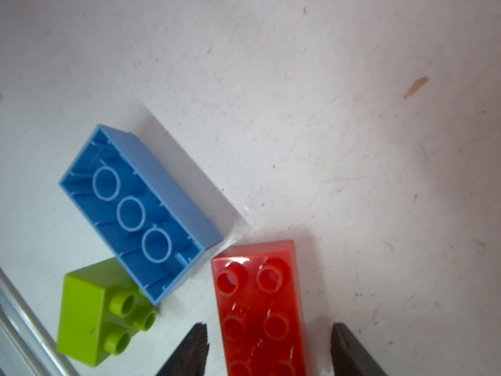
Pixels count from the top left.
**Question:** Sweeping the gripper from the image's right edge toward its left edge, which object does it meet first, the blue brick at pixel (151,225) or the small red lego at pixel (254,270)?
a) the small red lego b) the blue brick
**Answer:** a)

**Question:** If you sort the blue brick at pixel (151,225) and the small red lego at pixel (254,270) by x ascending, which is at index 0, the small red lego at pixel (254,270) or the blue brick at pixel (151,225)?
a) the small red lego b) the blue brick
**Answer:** b)

